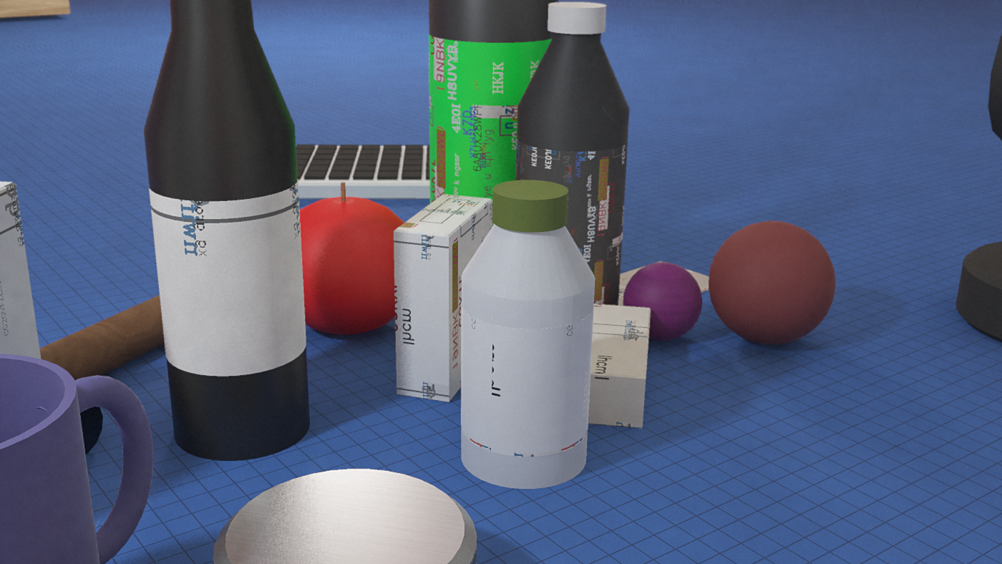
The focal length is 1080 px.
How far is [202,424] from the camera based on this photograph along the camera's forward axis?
0.46 m

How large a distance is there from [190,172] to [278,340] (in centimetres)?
8.0

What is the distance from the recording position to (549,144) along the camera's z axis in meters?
0.56

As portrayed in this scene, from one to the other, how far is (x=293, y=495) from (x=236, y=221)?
0.12 metres

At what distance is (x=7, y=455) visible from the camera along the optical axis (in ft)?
0.90

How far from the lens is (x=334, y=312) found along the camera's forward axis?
55.8 cm

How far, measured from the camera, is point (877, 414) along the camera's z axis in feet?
1.67

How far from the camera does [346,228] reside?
0.56 m

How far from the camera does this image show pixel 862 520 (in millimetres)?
424

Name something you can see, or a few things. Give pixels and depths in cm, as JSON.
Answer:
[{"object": "box", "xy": [434, 293], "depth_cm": 49.7}, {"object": "ball", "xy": [771, 283], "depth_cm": 54.9}]

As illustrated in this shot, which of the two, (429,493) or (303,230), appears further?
(303,230)

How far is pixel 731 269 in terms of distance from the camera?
56.2cm

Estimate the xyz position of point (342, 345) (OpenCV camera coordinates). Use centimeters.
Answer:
(-8.5, 3.4, 57.7)

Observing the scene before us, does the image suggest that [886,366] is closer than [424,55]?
Yes

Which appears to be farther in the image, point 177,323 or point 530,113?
point 530,113

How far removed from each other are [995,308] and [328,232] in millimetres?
364

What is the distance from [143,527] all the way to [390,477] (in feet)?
0.34

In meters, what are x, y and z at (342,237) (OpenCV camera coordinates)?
(-0.081, -0.023, 0.552)
